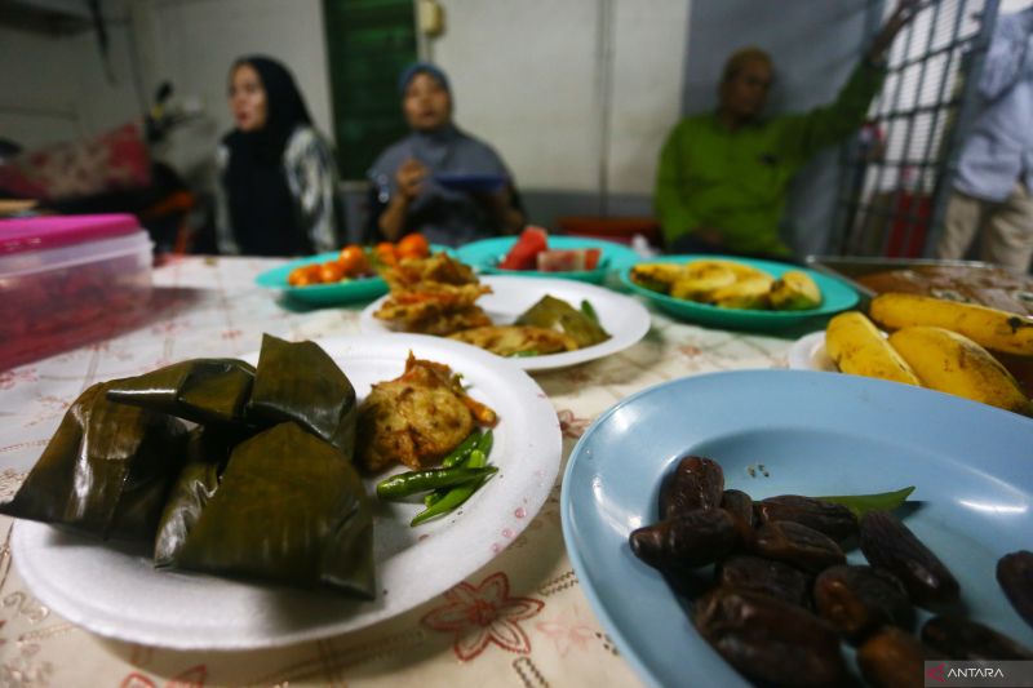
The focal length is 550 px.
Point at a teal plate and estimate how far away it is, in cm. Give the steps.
Pixel: (748, 318)
Endpoints: (621, 279), (856, 302)
Size in pixels = sqrt((856 - 621)^2 + (302 - 279)^2) = 236 px
Actual size: about 21.1 cm
Depth = focal length * actual size / size in pixels = 550 * 21.1 / 236 = 49.2 cm
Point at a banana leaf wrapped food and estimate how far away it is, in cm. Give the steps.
Pixel: (278, 515)
Endpoints: (167, 510), (371, 520)
Size in pixels = sqrt((371 - 167)^2 + (520 - 510)^2) = 204 px
Actual size: about 7.8 cm
Depth = focal length * actual size / size in pixels = 550 * 7.8 / 204 = 21.0 cm
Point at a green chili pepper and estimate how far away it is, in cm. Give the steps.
Pixel: (428, 480)
Endpoints: (377, 489), (497, 469)
Size in pixels = sqrt((497 - 377)^2 + (489 - 469)^2) = 122 px
Actual size: about 6.0 cm
Depth = focal length * actual size / size in pixels = 550 * 6.0 / 122 = 27.0 cm
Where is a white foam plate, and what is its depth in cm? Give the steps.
Pixel: (300, 613)
Endpoints: (71, 621), (559, 435)
Size in pixels = sqrt((559 - 71)^2 + (621 - 435)^2) = 522 px
Actual size: about 19.8 cm
Depth = focal length * actual size / size in pixels = 550 * 19.8 / 522 = 20.9 cm
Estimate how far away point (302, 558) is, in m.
0.193
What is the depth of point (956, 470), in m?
0.261
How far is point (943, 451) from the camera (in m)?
0.268
